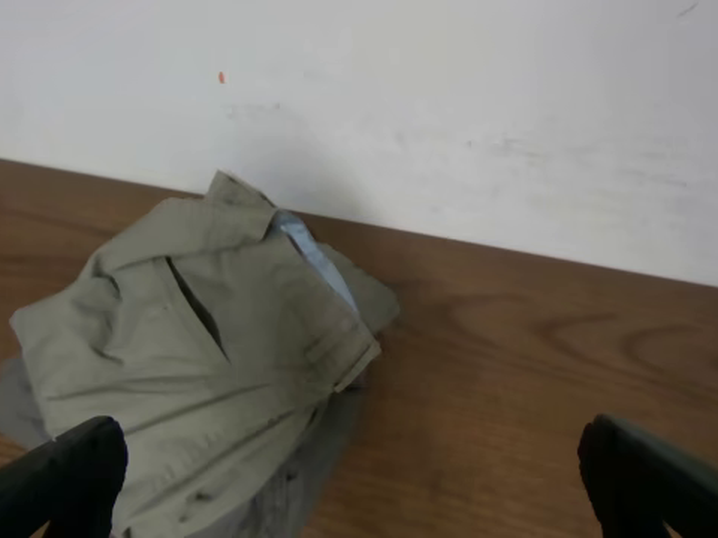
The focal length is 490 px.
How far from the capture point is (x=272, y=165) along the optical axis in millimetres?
535

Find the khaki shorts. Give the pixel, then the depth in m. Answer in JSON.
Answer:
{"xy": [204, 344], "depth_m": 0.389}

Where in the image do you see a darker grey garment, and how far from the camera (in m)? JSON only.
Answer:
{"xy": [328, 447], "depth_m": 0.411}

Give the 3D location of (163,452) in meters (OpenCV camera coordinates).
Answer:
(-0.137, 0.129, 0.339)

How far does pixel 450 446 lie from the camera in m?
0.444

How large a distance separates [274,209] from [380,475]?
0.252 metres

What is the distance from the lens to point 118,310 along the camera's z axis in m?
0.407

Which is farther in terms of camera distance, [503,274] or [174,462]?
[503,274]

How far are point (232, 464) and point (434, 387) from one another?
21.0cm

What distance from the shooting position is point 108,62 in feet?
1.516

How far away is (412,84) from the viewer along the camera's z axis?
0.434 metres

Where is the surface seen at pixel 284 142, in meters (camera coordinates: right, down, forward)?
(-0.077, -0.132, 0.507)

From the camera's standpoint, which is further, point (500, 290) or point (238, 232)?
point (500, 290)

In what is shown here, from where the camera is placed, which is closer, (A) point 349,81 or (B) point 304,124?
(A) point 349,81

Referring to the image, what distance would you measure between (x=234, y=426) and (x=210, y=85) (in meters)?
0.318

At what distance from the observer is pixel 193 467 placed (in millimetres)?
339

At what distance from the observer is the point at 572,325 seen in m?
0.532

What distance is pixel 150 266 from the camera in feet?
1.358

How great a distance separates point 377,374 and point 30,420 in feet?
0.982
